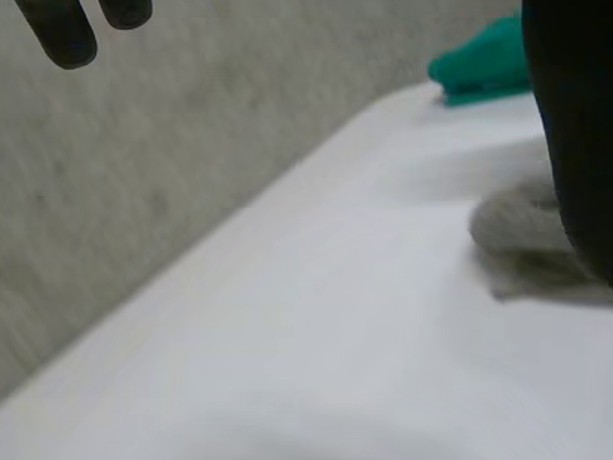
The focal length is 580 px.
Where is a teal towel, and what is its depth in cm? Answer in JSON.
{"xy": [486, 69], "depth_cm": 63.6}
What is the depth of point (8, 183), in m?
0.604
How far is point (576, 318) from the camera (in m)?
0.283
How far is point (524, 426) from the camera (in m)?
0.241
